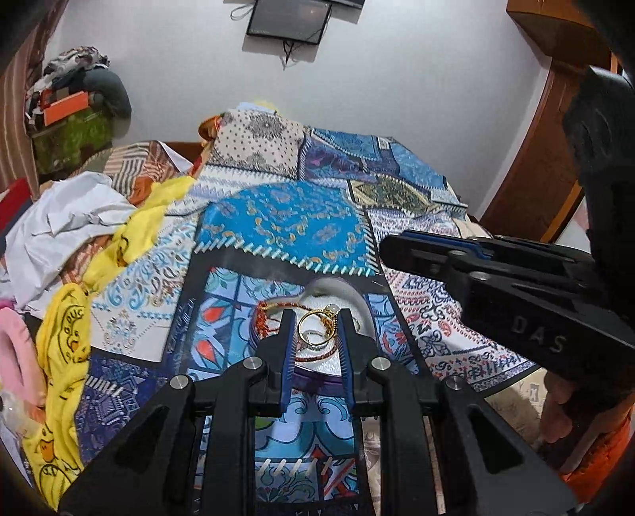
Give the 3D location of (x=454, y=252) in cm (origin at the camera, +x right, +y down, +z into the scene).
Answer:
(6.0, -0.2, 9.5)

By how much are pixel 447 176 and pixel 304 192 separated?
1.767m

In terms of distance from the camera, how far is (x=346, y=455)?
0.400ft

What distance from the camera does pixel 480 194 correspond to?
187.9 cm

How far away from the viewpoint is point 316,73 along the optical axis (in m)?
1.101

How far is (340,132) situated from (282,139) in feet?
1.129

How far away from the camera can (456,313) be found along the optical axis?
0.209 metres

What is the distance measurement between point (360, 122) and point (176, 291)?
1.497 metres

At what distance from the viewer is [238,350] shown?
0.177 metres

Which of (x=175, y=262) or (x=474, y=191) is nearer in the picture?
(x=175, y=262)

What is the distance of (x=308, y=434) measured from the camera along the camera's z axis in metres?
0.132

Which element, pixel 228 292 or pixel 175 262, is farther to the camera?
pixel 175 262

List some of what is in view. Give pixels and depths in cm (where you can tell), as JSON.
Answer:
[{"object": "small purple-rimmed jewelry tray", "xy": [318, 379], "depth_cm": 14.9}, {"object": "pale stone", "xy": [315, 327], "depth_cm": 18.6}, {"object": "red-gold chain", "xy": [262, 321]}]

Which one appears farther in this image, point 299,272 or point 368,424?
point 299,272

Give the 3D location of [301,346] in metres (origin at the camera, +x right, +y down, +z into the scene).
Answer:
(-0.012, 0.066, 0.169)

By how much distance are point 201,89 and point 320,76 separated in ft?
2.248

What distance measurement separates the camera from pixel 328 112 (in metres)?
1.289

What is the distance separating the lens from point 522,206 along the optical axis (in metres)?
1.440
